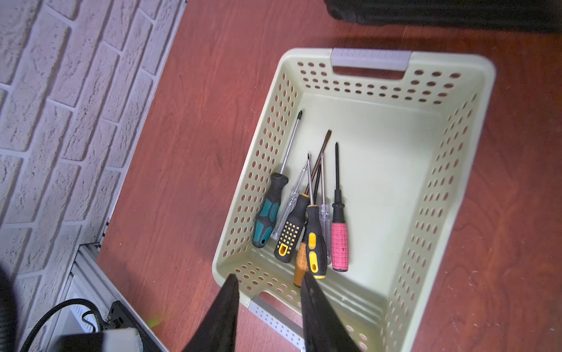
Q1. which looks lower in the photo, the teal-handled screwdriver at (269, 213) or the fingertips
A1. In the photo, the fingertips appear lower than the teal-handled screwdriver at (269, 213).

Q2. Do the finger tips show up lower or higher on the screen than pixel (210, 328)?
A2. The finger tips are higher in the image.

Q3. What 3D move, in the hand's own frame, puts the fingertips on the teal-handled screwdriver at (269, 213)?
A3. You'd move 8 mm to the left, 91 mm down and 174 mm forward.

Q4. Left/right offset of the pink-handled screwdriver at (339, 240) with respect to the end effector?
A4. 83 mm to the right, more or less.

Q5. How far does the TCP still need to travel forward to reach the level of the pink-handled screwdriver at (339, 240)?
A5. 130 mm along the approach axis.

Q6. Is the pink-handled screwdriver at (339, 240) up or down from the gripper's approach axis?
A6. It's down.

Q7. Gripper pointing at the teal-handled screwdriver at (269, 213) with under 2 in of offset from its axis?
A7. No.

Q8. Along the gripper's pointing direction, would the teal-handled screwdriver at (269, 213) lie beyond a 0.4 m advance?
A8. No.

